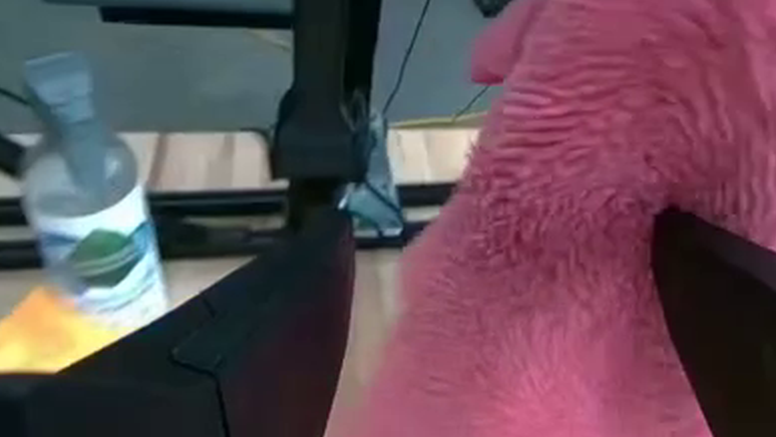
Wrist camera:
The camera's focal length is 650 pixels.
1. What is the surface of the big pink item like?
It looks soft and fluffy, with a ridged, fuzzy pile.
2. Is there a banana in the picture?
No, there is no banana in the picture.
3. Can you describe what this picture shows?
A fluffy pink cloth-like item is by the dark gripper fingers, with a clear labelled bottle and something orange at the left, and a wooden surface and black bars behind.
4. How far do the fingertips need to slide left or right to match up with the hanging pink towel at (640, 109)? I need it in cm.
right 2
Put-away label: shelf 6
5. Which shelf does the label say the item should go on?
Shelf 6
